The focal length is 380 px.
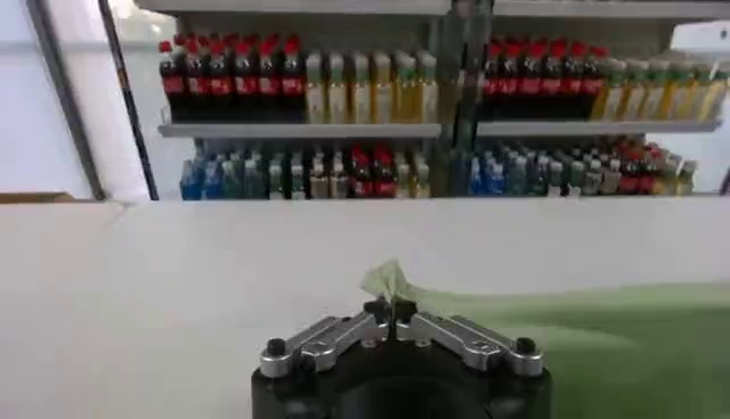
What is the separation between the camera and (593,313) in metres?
0.336

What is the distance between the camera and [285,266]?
40.7 centimetres

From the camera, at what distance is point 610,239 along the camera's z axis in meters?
0.469

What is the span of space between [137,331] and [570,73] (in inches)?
53.93

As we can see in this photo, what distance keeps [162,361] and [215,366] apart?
42mm

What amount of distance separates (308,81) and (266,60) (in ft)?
0.449

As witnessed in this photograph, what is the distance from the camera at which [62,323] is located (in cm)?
32.6

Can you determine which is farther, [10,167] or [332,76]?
[10,167]

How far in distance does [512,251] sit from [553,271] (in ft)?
0.165

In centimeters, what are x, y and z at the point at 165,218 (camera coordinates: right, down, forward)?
(-26.5, 0.5, 49.7)

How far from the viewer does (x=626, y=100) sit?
1.263 meters

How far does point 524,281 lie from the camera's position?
1.281 ft

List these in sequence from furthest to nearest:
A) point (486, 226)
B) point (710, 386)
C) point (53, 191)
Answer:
point (53, 191)
point (486, 226)
point (710, 386)

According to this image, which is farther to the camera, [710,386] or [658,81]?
[658,81]

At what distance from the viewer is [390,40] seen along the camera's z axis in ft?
4.595

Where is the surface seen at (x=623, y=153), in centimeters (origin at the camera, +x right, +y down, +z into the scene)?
(96.9, -23.1, 140.6)

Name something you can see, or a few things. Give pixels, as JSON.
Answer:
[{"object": "shirt", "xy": [605, 341]}]

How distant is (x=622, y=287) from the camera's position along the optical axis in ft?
1.255
